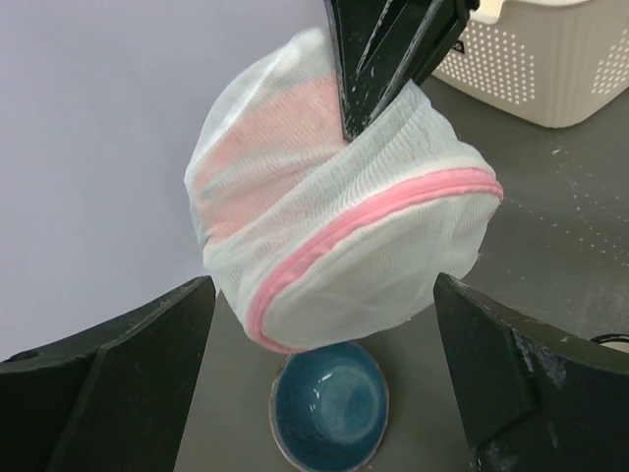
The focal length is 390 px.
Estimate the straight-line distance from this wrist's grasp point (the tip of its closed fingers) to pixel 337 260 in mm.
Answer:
12

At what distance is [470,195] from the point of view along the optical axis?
16.1cm

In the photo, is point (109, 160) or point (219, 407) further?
point (219, 407)

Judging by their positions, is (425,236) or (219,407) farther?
(219,407)

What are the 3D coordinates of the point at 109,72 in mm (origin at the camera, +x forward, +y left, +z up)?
(451, 249, 195)

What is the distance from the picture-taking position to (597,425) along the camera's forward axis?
0.060m

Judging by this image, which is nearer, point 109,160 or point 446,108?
point 109,160

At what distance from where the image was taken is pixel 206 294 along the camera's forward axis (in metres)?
0.144

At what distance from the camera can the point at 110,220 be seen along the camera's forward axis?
494 millimetres

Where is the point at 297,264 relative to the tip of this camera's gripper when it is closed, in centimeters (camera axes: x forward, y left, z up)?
(1.1, 1.0, 0.8)

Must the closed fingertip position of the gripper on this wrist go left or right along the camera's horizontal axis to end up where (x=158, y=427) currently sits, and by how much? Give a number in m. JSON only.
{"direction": "left", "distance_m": 0.044}

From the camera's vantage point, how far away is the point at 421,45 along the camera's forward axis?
0.181m

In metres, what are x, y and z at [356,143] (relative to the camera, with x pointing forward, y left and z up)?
(0.189, -0.018, 0.046)

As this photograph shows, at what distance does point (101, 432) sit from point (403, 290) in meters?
0.136

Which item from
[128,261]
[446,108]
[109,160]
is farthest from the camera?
[446,108]

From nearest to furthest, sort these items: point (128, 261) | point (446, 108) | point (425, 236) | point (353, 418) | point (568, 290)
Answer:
1. point (425, 236)
2. point (568, 290)
3. point (353, 418)
4. point (128, 261)
5. point (446, 108)

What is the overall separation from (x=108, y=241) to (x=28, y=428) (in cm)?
49.6

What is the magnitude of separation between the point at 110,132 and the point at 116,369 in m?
0.469

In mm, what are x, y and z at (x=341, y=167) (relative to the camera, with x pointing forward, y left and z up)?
(182, -10, 33)

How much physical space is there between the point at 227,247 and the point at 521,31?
0.369 meters

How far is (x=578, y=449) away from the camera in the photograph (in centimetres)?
6.7

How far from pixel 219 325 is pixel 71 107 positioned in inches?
13.82

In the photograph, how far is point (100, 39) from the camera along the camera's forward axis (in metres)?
0.436

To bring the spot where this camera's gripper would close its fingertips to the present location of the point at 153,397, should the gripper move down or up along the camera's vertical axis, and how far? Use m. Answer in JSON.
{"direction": "down", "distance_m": 0.023}

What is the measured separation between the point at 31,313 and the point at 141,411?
466 mm

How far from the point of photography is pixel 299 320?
172 millimetres

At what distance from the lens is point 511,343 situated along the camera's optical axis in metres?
0.087
